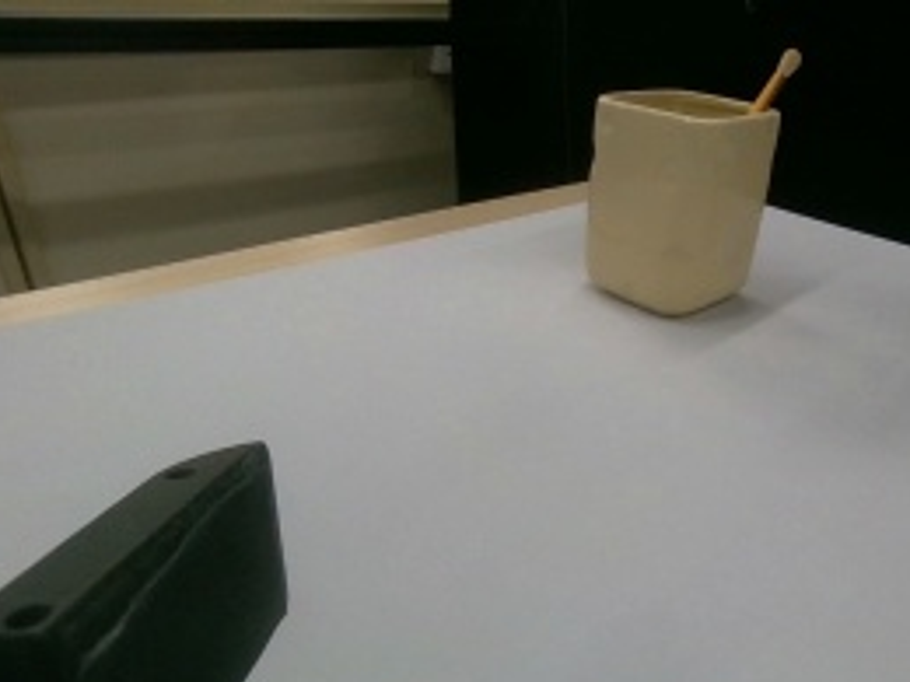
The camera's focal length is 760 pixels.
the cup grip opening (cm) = 9.9
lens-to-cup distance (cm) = 38.3
